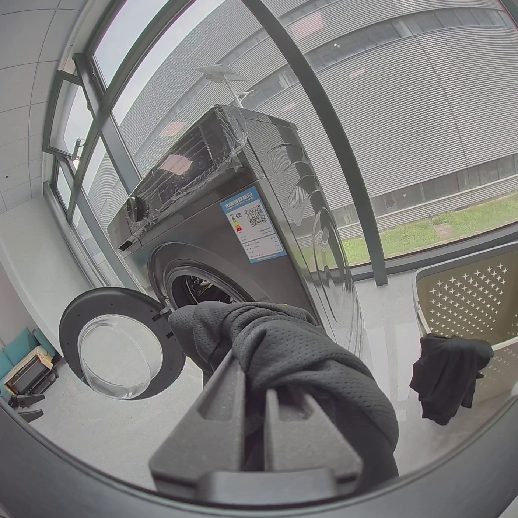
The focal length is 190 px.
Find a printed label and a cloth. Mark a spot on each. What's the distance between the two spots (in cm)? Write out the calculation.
Printed label: pixel (245, 212), depth ≈ 27.3 cm
Cloth: pixel (280, 346), depth ≈ 7.2 cm
Difference across the image ≈ 9.1 cm
Depth difference = 27.3 - 7.2 = 20.1 cm
Distance = √(difference across the image² + depth difference²) = √(9.1² + 20.1²) = 22.1 cm
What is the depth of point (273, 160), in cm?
30.4
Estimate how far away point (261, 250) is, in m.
0.293
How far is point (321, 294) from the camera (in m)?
0.343
